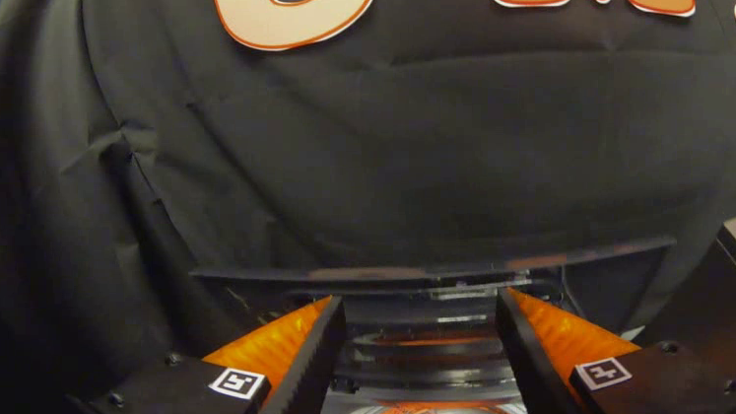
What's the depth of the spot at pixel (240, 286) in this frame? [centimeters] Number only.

23.1

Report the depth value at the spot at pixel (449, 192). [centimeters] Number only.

54.8

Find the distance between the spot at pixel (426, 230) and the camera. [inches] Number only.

24.3

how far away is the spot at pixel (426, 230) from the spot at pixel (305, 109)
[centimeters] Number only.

33.8

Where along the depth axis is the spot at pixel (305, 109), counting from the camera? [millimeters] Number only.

503

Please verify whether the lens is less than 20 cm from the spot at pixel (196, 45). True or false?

false

